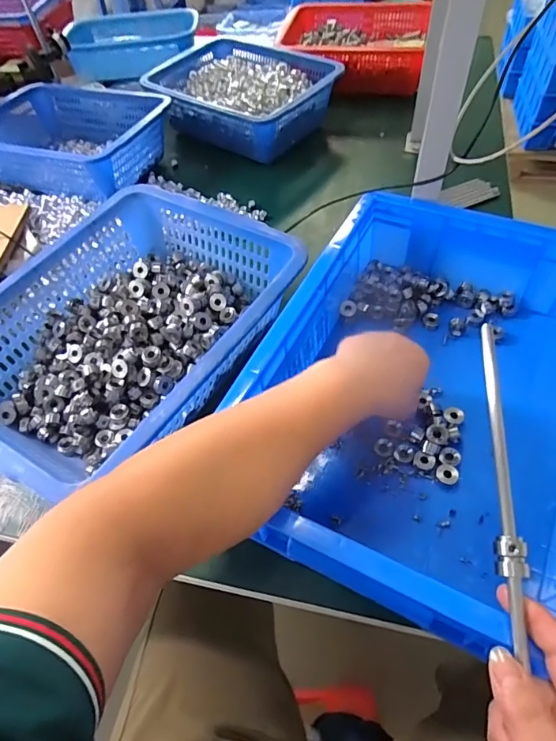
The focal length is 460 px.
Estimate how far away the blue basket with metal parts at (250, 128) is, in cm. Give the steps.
Endpoints: (141, 77), (321, 122)
Physical span ~ 33.7 cm
Apparent span = sqrt((321 - 141)**2 + (122 - 77)**2) = 186 px
Depth = focal length * physical span / apparent span = 460 * 33.7 / 186 = 83.3 cm
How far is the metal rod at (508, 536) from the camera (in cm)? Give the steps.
Endpoints: (488, 323), (523, 666)
Physical span ~ 22.3 cm
Apparent span = sqrt((523 - 488)**2 + (666 - 323)**2) = 345 px
Depth = focal length * physical span / apparent span = 460 * 22.3 / 345 = 29.7 cm
